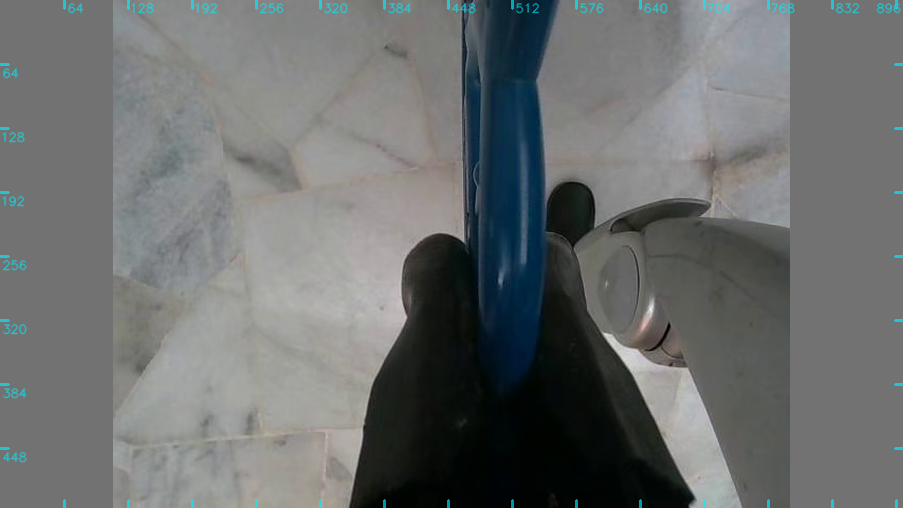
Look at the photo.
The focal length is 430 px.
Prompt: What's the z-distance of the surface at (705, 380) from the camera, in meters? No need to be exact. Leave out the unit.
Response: 0.20

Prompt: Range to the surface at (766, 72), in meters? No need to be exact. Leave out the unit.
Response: 0.57

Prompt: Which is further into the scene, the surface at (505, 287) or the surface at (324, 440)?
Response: surface at (324, 440)

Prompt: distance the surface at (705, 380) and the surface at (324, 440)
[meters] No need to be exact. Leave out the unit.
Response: 0.67

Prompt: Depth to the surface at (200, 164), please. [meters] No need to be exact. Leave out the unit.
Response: 0.61

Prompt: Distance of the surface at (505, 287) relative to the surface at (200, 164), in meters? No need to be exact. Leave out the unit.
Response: 0.68

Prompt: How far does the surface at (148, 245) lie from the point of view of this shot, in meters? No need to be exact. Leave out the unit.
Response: 0.63

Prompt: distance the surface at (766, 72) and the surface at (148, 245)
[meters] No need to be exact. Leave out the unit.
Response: 0.90

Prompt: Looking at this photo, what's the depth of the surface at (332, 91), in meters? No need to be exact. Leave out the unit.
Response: 0.59

